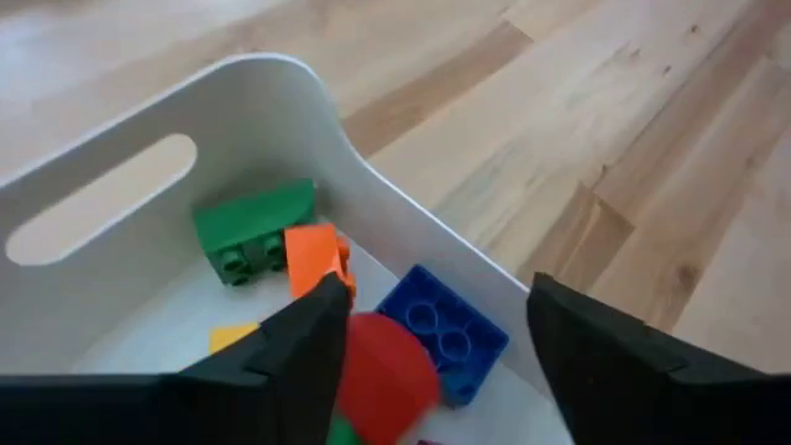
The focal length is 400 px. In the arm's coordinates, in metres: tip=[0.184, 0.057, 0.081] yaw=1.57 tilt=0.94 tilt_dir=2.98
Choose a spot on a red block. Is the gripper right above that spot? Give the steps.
Red block: pixel (388, 391)
Going straight down, the gripper lands at: (407, 334)
Error right in the picture: about -0.007 m
Error up in the picture: about -0.019 m
Picture right, in the arm's axes = (cos(yaw), sin(yaw)) = (cos(1.57), sin(1.57)) = (0.001, 1.000)
Picture up, in the arm's axes = (-sin(yaw), cos(yaw)) = (-1.000, 0.001)
Move = error right * picture right + error up * picture up = -0.007 * (0.001, 1.000) + (-0.019) * (-1.000, 0.001) = (0.019, -0.007) m
New position = tip + move = (0.184, 0.057) + (0.019, -0.007) = (0.203, 0.050) m
Length of the move = sqrt(0.019^2 + (-0.007)^2) = 0.02025 m
Lined up (within 0.02 m)? 0.02025 >= 0.02, so no
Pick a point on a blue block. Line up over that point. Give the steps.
Blue block: pixel (462, 339)
Going straight down, the gripper lands at: (407, 334)
Error right in the picture: about 0.024 m
Error up in the picture: about 0.003 m
Picture right, in the arm's axes = (cos(yaw), sin(yaw)) = (cos(1.57), sin(1.57)) = (0.001, 1.000)
Picture up, in the arm's axes = (-sin(yaw), cos(yaw)) = (-1.000, 0.001)
Move = error right * picture right + error up * picture up = 0.024 * (0.001, 1.000) + 0.003 * (-1.000, 0.001) = (-0.003, 0.024) m
New position = tip + move = (0.184, 0.057) + (-0.003, 0.024) = (0.181, 0.081) m
Length of the move = sqrt((-0.003)^2 + 0.024^2) = 0.024 m
Already lined up (within 0.02 m)? 0.024 >= 0.02, so no
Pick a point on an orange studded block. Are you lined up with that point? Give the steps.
Orange studded block: pixel (317, 249)
Going straight down, the gripper lands at: (407, 334)
Error right in the picture: about -0.034 m
Error up in the picture: about 0.028 m
Picture right, in the arm's axes = (cos(yaw), sin(yaw)) = (cos(1.57), sin(1.57)) = (0.001, 1.000)
Picture up, in the arm's axes = (-sin(yaw), cos(yaw)) = (-1.000, 0.001)
Move = error right * picture right + error up * picture up = -0.034 * (0.001, 1.000) + 0.028 * (-1.000, 0.001) = (-0.028, -0.034) m
New position = tip + move = (0.184, 0.057) + (-0.028, -0.034) = (0.156, 0.023) m
Length of the move = sqrt((-0.028)^2 + (-0.034)^2) = 0.044 m
Lined up (within 0.02 m)? 0.044 >= 0.02, so no
